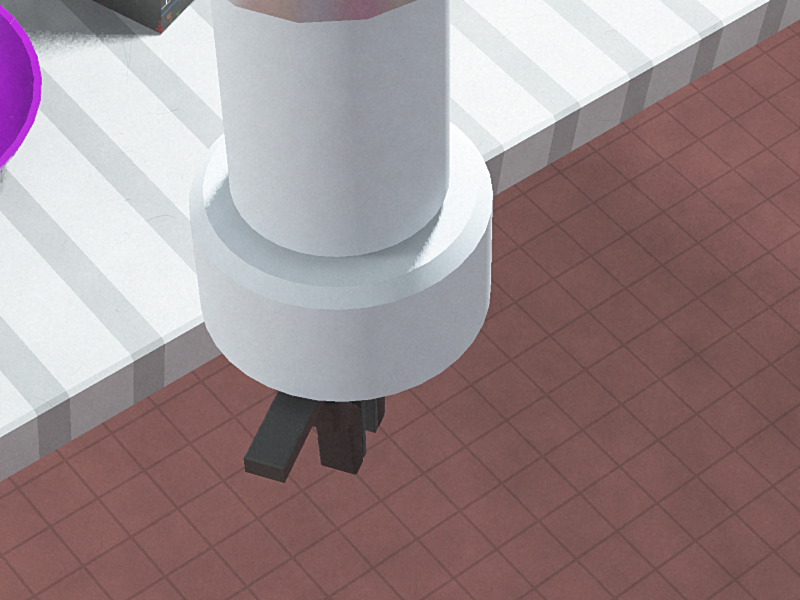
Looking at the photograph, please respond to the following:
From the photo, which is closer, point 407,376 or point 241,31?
point 241,31

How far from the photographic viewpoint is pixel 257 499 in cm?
175.1

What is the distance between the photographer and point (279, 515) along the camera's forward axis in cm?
174.3

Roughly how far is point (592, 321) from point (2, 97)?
1.092 m

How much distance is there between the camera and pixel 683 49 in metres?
0.930

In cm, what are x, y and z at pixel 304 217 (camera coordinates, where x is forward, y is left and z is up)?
(48.5, 2.1, 1.8)

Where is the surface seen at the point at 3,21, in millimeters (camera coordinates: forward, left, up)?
(854, 150, 106)

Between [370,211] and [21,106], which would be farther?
[21,106]

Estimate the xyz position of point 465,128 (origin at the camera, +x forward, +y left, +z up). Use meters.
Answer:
(0.887, -0.026, 0.068)

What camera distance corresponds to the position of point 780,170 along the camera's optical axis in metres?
2.025

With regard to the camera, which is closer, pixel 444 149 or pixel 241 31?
pixel 241 31

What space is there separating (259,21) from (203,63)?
17.89 inches

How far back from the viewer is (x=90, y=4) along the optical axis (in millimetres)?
911

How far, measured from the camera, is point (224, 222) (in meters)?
0.504

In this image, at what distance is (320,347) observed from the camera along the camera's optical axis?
501 millimetres

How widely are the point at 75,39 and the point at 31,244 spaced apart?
0.108 m

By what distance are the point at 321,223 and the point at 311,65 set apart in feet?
0.151

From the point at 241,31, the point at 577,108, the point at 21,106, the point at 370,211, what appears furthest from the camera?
the point at 577,108

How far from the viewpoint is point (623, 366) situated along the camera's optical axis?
186.7 cm

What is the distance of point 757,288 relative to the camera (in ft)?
6.345

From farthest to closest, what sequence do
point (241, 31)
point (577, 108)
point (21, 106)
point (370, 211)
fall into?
point (577, 108), point (21, 106), point (370, 211), point (241, 31)

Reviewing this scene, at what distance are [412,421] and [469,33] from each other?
914mm

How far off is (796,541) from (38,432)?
1.084 m
